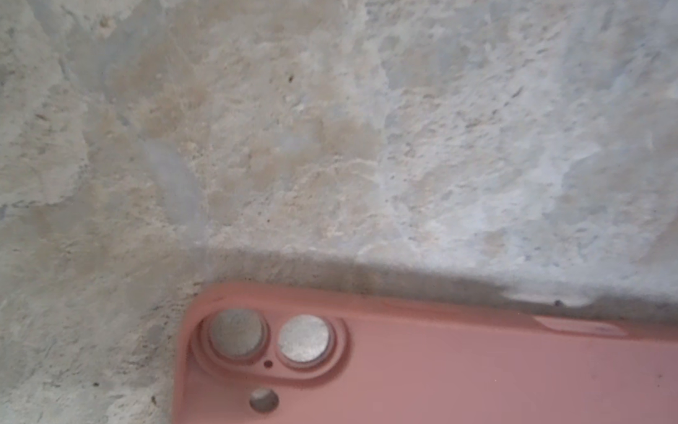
The segment joining the soft-looking pink case near <485, 417> and the surface at <535, 262> has a length of 4.2 centimetres.
Relative to the camera, the soft-looking pink case near <485, 417> sits at a depth of 12.7 centimetres.
The surface at <195, 416> and the surface at <6, 409> are 5.3 centimetres apart.
